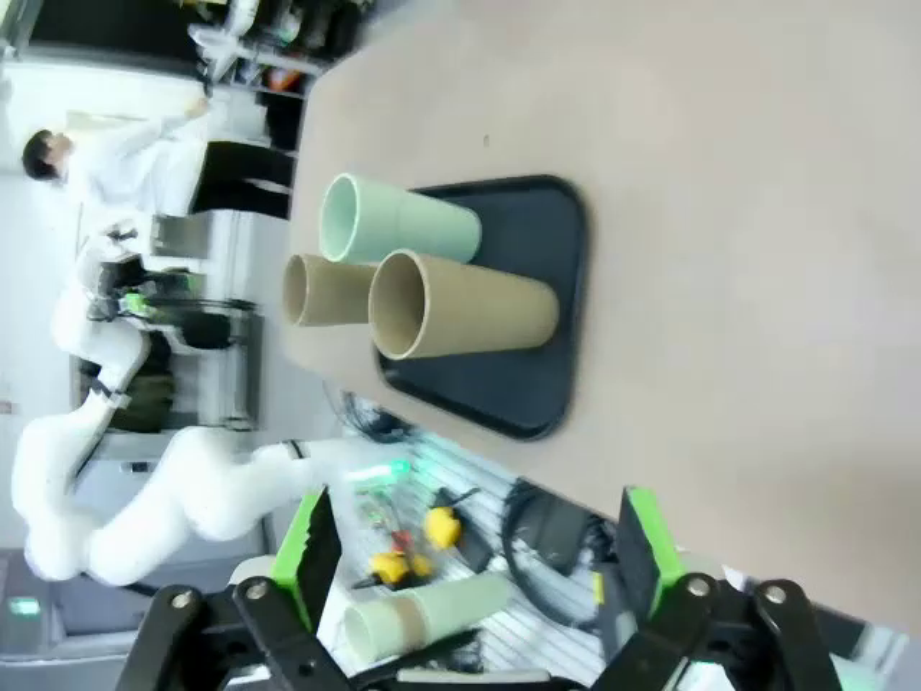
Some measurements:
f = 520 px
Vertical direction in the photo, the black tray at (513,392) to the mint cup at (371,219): up.
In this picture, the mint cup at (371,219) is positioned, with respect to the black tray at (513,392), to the left.
